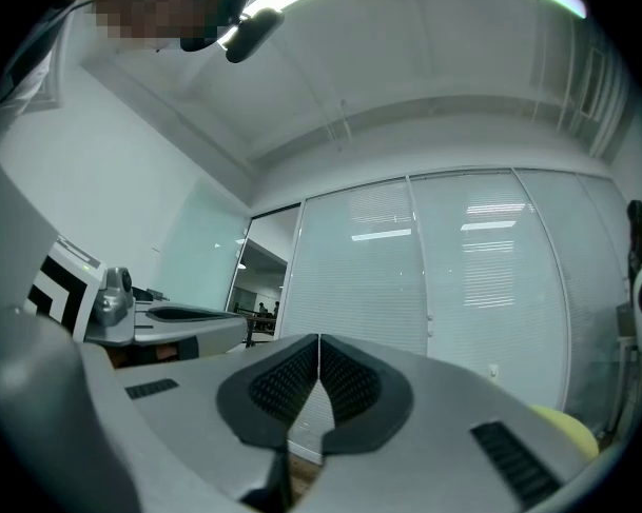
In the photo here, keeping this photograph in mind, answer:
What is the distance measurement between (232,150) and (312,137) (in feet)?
3.773

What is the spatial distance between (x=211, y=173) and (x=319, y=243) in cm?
168.0

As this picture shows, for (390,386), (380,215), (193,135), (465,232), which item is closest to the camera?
(390,386)

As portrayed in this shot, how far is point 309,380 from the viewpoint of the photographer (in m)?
0.089

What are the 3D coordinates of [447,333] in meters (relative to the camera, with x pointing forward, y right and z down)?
(0.682, 0.689, 0.418)

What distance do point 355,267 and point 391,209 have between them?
52.8 centimetres

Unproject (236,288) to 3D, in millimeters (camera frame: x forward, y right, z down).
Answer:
(1777, -1025, 385)

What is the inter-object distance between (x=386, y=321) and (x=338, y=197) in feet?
3.637

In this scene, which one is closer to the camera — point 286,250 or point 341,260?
point 341,260

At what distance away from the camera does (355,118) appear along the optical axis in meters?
1.634

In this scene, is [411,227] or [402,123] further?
[402,123]

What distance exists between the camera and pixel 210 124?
151.2cm

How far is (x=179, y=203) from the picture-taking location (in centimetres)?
126.1

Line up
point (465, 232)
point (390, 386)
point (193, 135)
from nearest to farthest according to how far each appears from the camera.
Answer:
point (390, 386), point (465, 232), point (193, 135)

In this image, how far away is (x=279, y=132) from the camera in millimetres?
1787

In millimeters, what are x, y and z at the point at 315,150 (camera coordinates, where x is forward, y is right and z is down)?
(1952, -69, -1469)

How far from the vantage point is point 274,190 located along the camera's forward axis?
1964 millimetres

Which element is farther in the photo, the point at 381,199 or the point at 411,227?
the point at 381,199

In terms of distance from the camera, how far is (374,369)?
0.198 ft

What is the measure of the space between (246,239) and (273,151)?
4.570 ft

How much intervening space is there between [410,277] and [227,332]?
1007 millimetres

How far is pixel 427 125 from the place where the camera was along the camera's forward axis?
1.305m

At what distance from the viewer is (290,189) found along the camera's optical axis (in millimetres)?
1807
